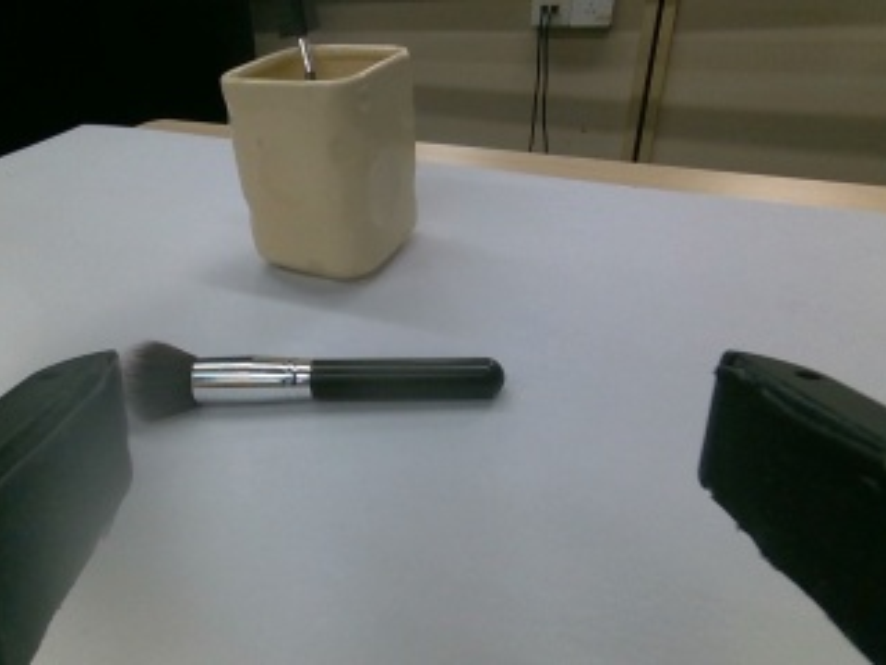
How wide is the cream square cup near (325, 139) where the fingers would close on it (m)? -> Roughly 0.097 meters
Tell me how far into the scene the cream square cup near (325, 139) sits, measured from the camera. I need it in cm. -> Roughly 28.5 centimeters
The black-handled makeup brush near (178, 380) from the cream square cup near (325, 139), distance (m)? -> Roughly 0.130 meters
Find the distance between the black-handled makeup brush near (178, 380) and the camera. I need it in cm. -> Roughly 25.1 centimeters
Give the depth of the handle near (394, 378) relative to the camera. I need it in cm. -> Roughly 24.6 centimeters
